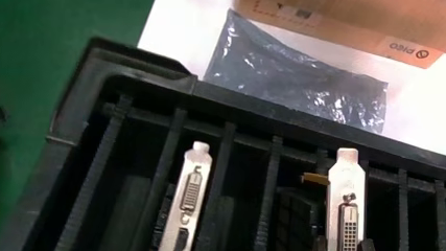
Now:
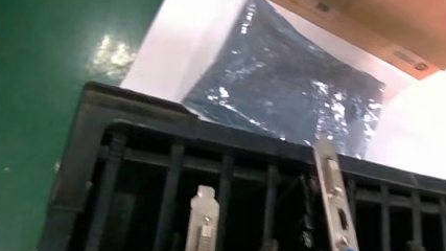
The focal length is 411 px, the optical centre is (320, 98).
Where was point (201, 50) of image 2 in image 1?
hidden
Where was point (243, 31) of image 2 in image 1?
[225, 53]
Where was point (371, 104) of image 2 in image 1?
[374, 106]
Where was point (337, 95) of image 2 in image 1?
[336, 103]
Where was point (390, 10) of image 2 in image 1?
[371, 1]
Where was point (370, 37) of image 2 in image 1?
[360, 34]
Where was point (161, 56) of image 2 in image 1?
hidden
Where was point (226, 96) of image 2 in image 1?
hidden
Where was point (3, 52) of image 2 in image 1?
[28, 129]
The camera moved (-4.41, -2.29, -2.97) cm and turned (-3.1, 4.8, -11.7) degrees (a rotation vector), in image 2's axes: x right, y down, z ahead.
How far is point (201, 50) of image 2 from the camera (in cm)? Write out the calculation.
In image 1: hidden, so can't triangulate
Estimated depth ≈ 48.6 cm
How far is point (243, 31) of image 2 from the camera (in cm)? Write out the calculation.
In image 1: (225, 53)
Lens distortion: small
Without the rotation = (225, 53) rotated by (3.1, -4.8, 11.7) degrees = (201, 7)
Disparity in x = 201 − 243 = -42 px
Pixels from centre = 201 − 320 = -119 px
Depth = (focal length × move right − pixels from centre × move ahead) / disparity = (411 × (-4.41) − (-119) × (-2.97)) / (-42) = (-1812.51 − 353.43) / (-42) = -2165.94 / (-42) = 51.6 cm
